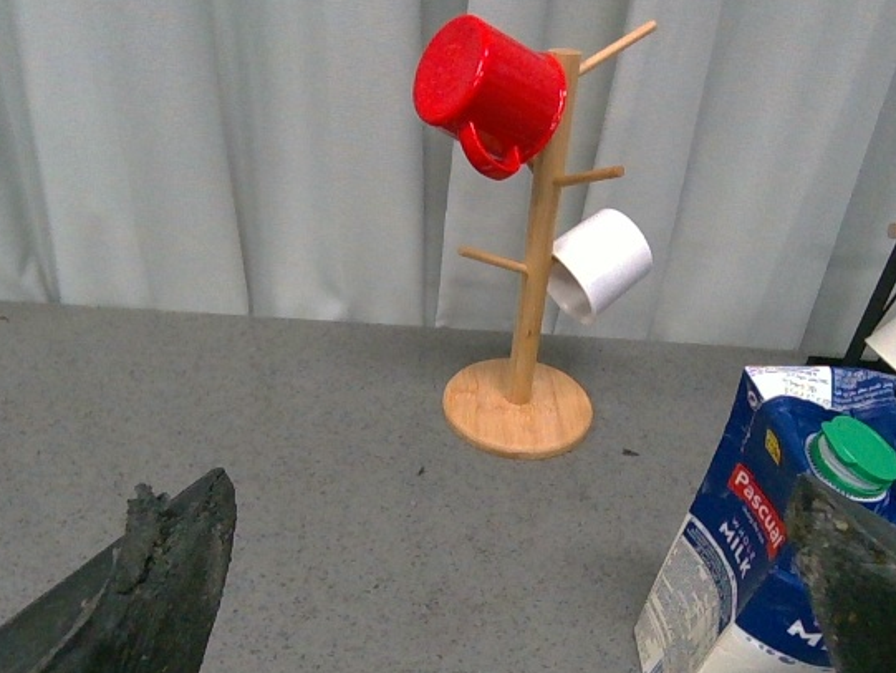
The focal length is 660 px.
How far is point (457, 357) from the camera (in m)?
0.650
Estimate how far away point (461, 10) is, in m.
0.549
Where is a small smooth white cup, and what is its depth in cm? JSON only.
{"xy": [602, 256], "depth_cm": 49.6}
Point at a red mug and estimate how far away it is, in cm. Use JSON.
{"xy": [496, 93], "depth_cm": 37.8}
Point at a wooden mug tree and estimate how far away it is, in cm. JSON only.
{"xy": [514, 405], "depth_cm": 57.0}
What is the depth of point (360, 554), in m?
0.442
